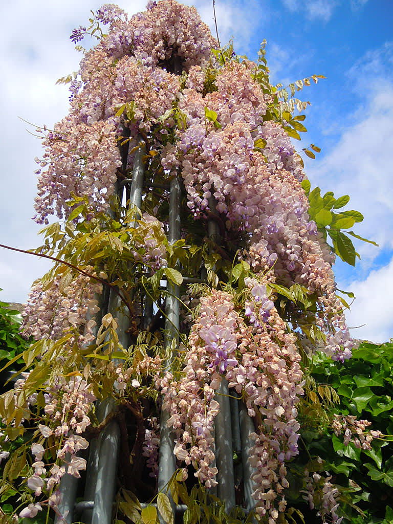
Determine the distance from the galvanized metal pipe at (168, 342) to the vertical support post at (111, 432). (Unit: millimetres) 292
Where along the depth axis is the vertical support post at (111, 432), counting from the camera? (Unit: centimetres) 136.3
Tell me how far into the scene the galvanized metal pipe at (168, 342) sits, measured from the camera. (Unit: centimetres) 148.2
